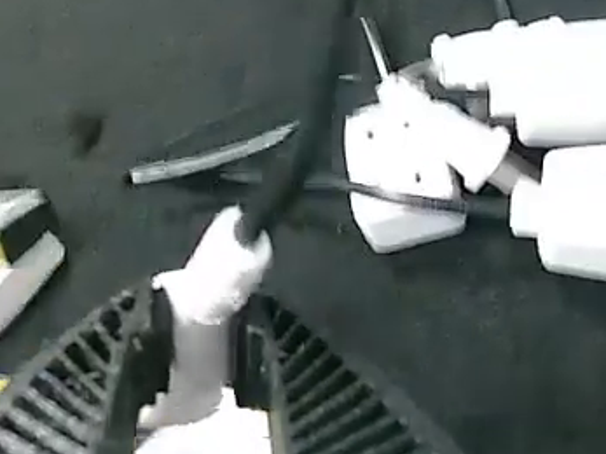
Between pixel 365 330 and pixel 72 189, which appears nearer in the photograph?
pixel 365 330

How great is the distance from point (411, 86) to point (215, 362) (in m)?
0.130

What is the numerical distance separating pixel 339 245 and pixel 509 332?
6.0cm

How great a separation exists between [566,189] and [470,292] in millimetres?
38

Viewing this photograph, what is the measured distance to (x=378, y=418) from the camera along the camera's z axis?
10.2 centimetres

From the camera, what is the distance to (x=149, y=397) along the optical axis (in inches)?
4.74

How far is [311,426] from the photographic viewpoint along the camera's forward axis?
10.0 centimetres

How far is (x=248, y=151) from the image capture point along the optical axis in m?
0.288

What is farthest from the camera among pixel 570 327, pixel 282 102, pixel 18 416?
pixel 282 102

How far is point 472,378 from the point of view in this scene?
0.215 m

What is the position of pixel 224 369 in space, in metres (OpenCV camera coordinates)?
(-0.013, 0.024, 0.131)

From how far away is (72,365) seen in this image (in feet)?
0.346

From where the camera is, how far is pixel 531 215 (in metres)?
0.213

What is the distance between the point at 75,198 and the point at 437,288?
158 mm

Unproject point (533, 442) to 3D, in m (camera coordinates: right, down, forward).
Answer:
(0.056, 0.052, 0.201)

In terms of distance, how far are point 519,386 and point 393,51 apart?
132mm

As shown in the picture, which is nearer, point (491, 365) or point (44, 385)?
point (44, 385)

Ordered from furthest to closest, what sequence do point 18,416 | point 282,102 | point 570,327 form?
1. point 282,102
2. point 570,327
3. point 18,416

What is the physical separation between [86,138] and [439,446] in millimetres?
269

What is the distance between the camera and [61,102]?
0.355 meters

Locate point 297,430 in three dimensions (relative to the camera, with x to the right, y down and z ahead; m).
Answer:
(-0.001, 0.025, 0.098)

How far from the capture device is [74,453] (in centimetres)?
9.2

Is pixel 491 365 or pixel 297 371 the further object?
pixel 491 365
